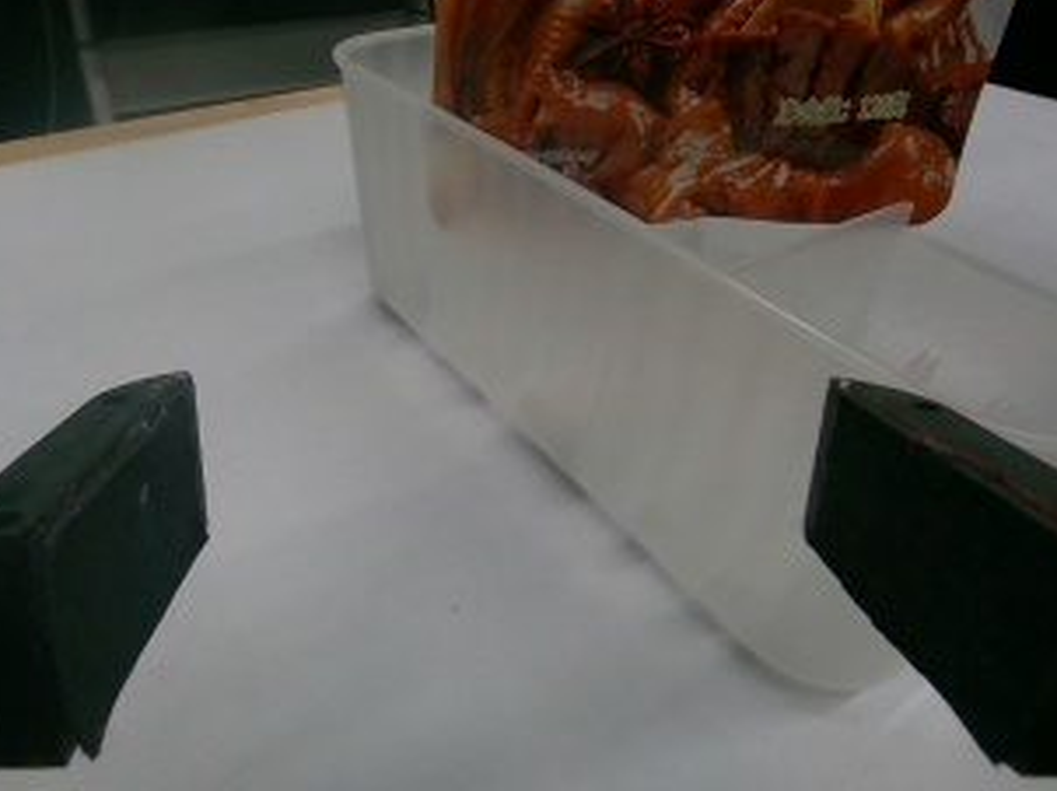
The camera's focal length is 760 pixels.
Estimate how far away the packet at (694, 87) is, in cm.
23.5
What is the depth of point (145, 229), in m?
0.339
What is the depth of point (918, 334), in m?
0.243
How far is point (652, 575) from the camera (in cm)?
20.2
